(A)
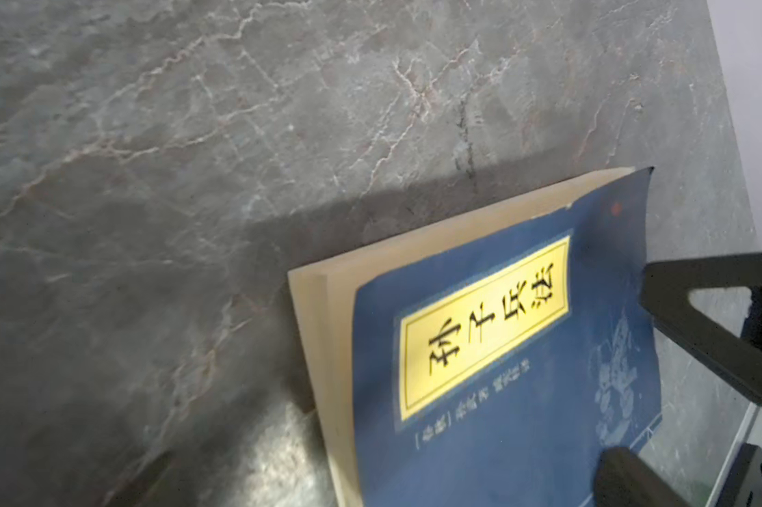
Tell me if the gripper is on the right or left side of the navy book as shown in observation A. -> left
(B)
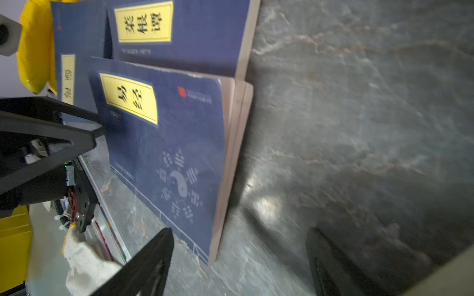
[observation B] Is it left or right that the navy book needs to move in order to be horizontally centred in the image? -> right
